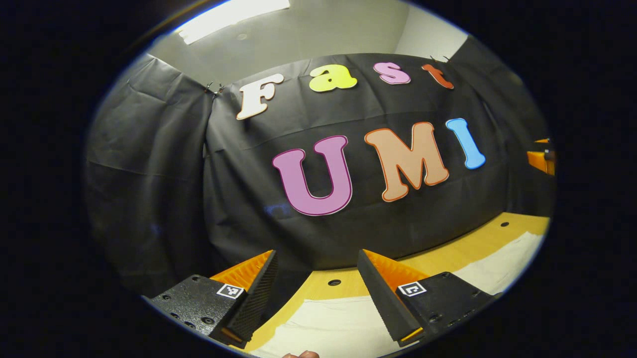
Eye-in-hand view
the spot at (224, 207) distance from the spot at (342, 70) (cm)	90
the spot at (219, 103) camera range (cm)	61
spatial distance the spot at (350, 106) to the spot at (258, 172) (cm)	47
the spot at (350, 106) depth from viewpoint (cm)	56
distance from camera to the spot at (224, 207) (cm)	61
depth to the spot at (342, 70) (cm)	57
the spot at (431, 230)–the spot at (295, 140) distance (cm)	70
